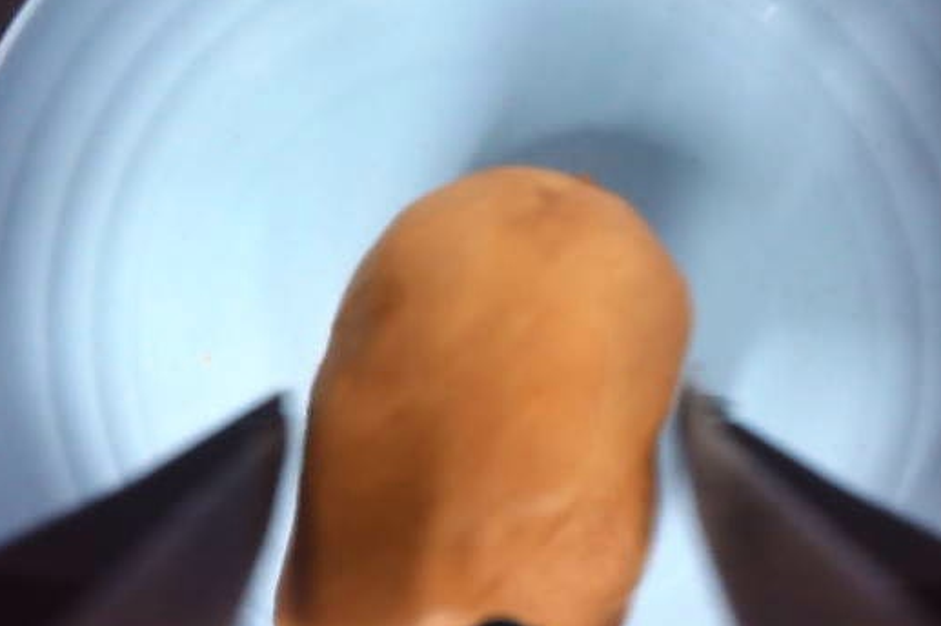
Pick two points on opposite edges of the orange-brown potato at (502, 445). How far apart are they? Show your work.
True span ≈ 4.6 cm
Opposite edges: (311, 409), (655, 475)
Apparent span = √((655 − 311)² + (475 − 409)²) = 350 px
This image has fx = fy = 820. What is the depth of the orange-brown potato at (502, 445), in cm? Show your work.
Distance from the camera = focal length × true span ÷ apparent span = 820 × 4.6 ÷ 350 = 10.8 cm
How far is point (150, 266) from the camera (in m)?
0.17
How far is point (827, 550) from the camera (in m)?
0.09
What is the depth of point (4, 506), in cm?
16.1
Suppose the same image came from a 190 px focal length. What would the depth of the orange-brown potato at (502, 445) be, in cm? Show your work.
Distance from the camera = focal length × true span ÷ apparent span = 190 × 4.6 ÷ 350 = 2.5 cm
